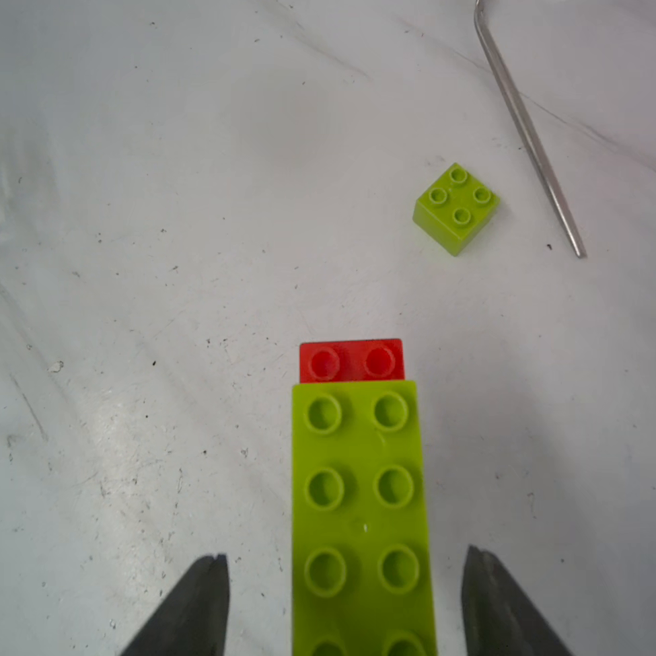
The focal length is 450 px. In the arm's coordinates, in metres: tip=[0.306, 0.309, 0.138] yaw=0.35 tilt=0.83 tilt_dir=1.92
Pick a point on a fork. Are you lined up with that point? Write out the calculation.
Fork: pixel (518, 107)
Spot straight below the gripper: (345, 575)
Offset right in the picture ≈ 0.103 m
Offset up in the picture ≈ 0.224 m
Picture right, in the arm's axes = (cos(yaw), sin(yaw)) = (cos(0.35), sin(0.35)) = (0.939, 0.343)
Picture up, in the arm's axes = (-sin(yaw), cos(yaw)) = (-0.343, 0.939)
Move = offset right · picture right + offset up · picture up = 0.103 · (0.939, 0.343) + 0.224 · (-0.343, 0.939) = (0.020, 0.246) m
Goal = tip + move = (0.306, 0.309) + (0.020, 0.246) = (0.326, 0.555) m
Length of the move = √(0.020² + 0.246²) = 0.247 m
Lined up (within 0.02 m)? 0.247 ≥ 0.02, so no
